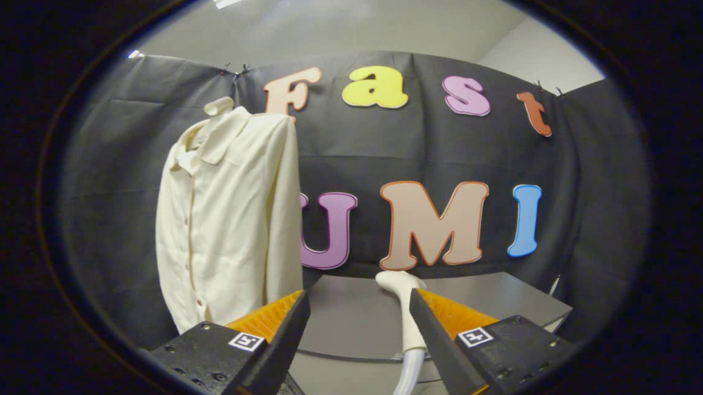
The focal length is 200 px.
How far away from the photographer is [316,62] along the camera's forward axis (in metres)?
0.680

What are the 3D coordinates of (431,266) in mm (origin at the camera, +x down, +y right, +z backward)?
(260, 261, -585)

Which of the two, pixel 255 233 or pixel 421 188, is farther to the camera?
pixel 421 188

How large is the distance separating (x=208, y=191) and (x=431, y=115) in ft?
2.234

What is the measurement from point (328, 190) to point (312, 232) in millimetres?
169

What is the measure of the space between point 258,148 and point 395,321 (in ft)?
1.303

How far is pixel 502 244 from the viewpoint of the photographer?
1.780ft

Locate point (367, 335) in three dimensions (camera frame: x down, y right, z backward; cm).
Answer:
(23.7, 2.1, -23.2)

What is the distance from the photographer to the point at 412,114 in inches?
24.02

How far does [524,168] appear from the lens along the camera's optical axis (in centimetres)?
53.2

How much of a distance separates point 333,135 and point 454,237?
0.558 metres

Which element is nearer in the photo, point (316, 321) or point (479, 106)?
point (316, 321)

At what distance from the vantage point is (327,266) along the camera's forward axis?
655mm

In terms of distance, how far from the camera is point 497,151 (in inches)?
21.88

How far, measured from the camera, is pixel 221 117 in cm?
32.7

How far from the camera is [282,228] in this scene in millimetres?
293

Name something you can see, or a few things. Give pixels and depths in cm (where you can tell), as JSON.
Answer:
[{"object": "cream button-up shirt", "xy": [226, 219], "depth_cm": 26.4}, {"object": "pale hose", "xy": [405, 387]}, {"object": "grey table", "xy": [492, 302], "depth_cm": 27.3}]

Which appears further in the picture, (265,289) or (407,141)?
(407,141)
